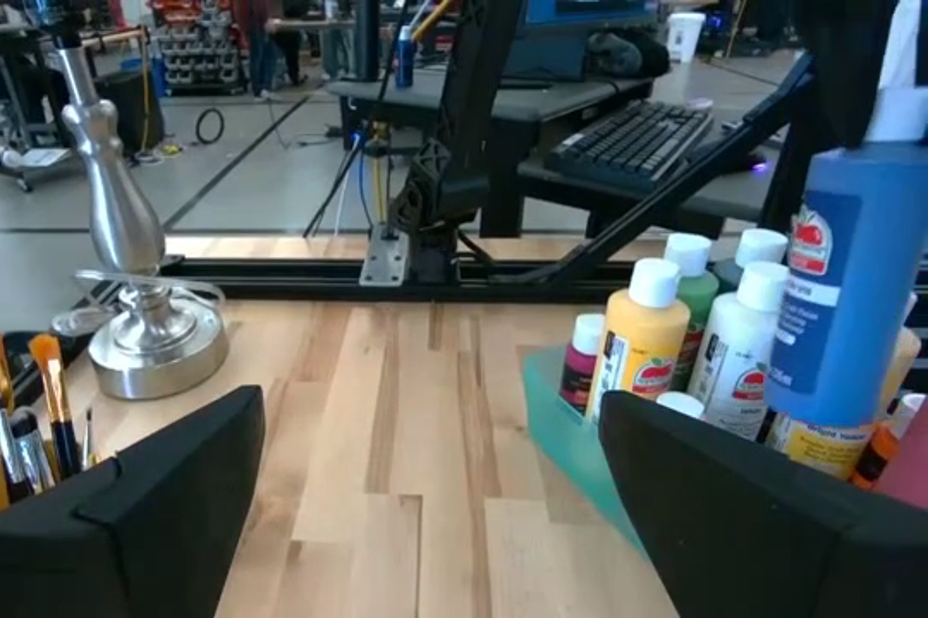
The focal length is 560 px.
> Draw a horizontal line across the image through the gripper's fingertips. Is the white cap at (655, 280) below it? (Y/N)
N.
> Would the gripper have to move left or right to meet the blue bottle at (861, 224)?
For the blue bottle at (861, 224), it's right.
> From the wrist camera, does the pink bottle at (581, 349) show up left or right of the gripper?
Right, no doubt.
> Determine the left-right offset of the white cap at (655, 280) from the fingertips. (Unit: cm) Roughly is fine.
Roughly 16 centimeters to the right.
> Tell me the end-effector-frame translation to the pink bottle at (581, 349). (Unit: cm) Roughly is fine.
Shift 14 centimeters to the right, 11 centimeters down and 28 centimeters forward.
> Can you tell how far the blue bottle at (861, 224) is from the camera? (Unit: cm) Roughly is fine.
It's 25 centimeters away.
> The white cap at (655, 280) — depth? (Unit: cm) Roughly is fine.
Around 34 centimeters.
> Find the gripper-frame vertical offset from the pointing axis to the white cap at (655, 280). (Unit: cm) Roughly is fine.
The up/down offset of the white cap at (655, 280) from the tool axis, in the gripper frame, is 4 centimeters down.
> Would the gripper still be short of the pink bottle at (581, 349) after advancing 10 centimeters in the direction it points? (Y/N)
Y
